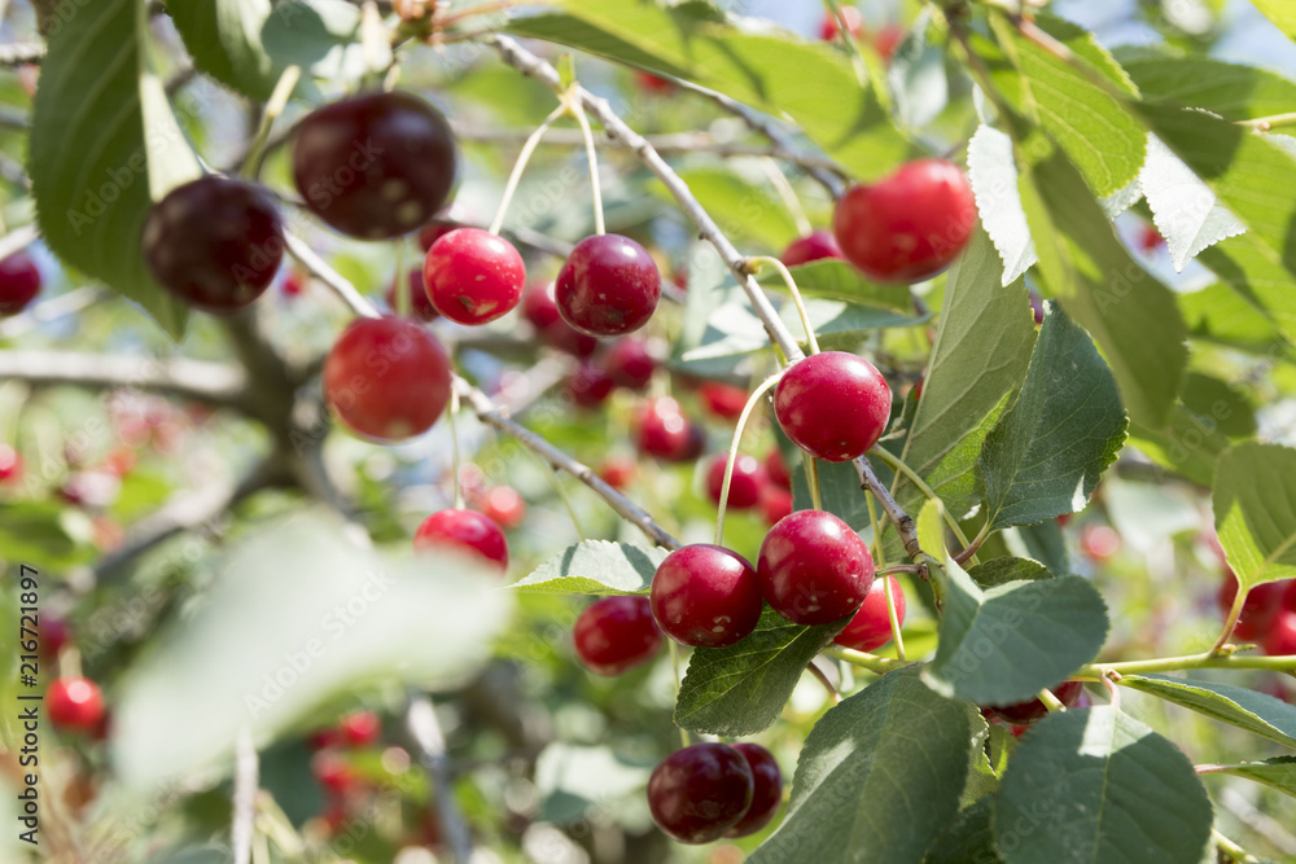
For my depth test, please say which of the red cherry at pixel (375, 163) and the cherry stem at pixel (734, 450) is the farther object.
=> The cherry stem.
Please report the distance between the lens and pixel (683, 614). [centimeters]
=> 16.3 centimetres.
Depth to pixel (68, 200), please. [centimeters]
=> 18.0 centimetres.
